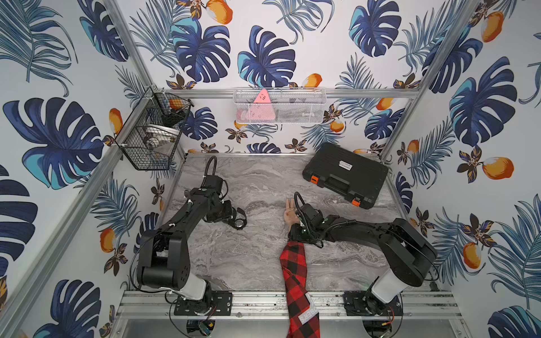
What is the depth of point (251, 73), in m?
0.901
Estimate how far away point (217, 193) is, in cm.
75.1
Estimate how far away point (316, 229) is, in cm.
68.4
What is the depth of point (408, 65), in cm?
87.6
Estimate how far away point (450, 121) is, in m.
0.798
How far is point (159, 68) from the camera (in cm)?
88.2
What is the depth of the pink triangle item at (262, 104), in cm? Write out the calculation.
True size ~ 13.3 cm
Edges: (262, 89), (262, 120)
Size in pixels = 120 - 89 = 31 px
Focal length ~ 210 px
Distance from the camera = focal length * true size / size in pixels = 210 * 13.3 / 31 = 90.1 cm
